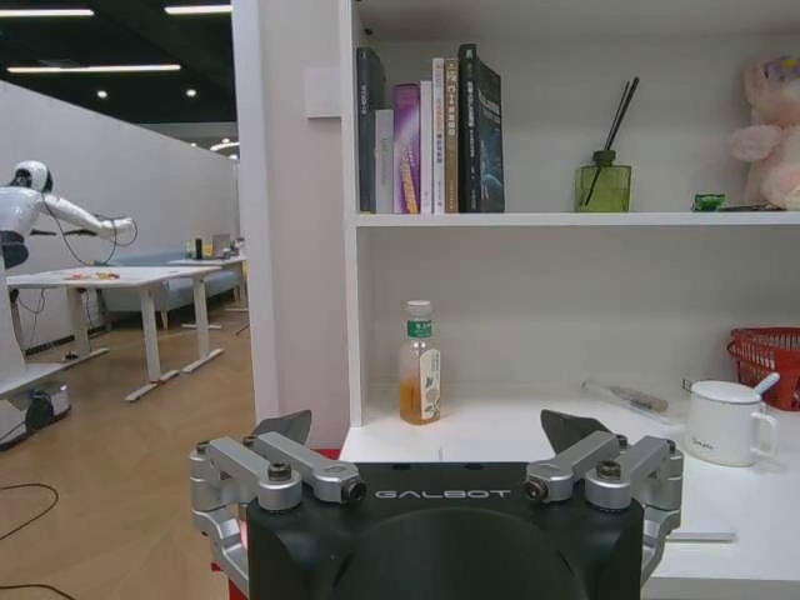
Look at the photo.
The physical width of the bottle at [420, 359] comes out to 7 cm.
The estimated distance from the white mug at [731, 431] to the bottle at [420, 359] is 45 cm.
The true length of the bottle at [420, 359], not its pixel size, is 21 cm.
For the white mug versus the red basket, the deeper object is the red basket.
